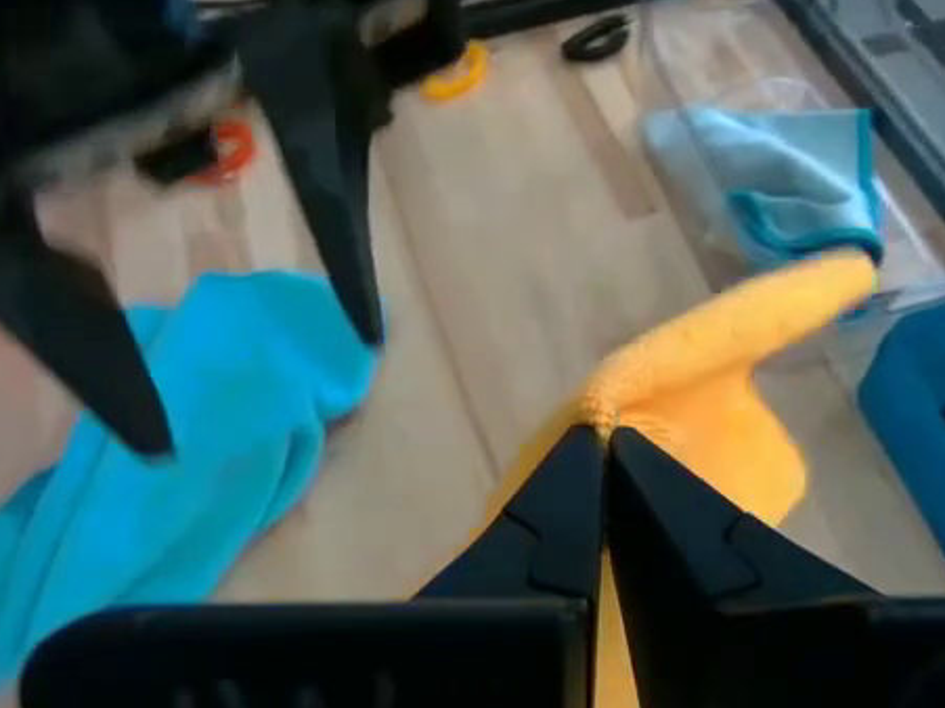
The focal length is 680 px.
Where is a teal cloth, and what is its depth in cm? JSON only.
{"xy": [122, 531], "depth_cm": 31.6}
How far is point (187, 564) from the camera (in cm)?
33.3
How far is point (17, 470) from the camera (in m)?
0.378
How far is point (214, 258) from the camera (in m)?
0.444
